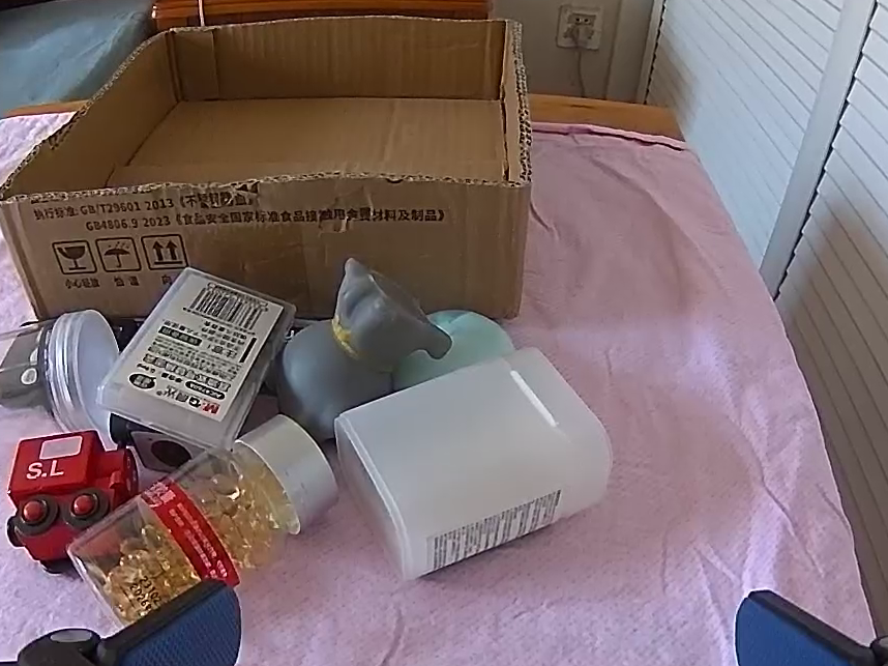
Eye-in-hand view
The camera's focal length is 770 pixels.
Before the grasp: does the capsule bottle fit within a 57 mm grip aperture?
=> Yes
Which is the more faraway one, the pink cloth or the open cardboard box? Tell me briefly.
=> Probably the pink cloth.
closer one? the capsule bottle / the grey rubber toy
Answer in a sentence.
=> The capsule bottle is closest.
